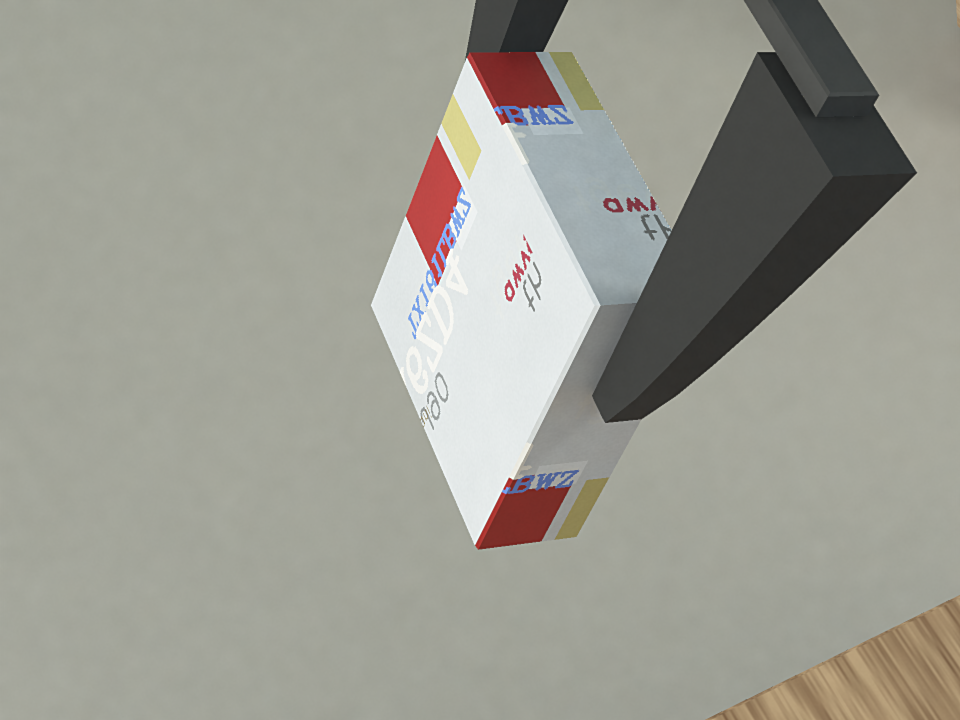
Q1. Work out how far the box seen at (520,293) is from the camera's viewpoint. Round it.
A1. Looking through the camera, the box seen at (520,293) is about 45 centimetres away.

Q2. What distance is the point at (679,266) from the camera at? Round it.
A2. The point at (679,266) appears at a camera distance of 41 centimetres.

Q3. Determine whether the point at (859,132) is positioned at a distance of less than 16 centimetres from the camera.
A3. No.

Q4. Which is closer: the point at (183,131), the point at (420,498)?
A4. From the camera's viewpoint, the closer of the point at (183,131) and the point at (420,498) is the point at (420,498).

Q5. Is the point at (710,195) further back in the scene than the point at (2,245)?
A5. No.

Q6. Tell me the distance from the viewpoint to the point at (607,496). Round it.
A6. Looking through the camera, the point at (607,496) is about 145 centimetres away.

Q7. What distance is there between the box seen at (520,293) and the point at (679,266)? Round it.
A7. The box seen at (520,293) and the point at (679,266) sit about 5 centimetres from each other.

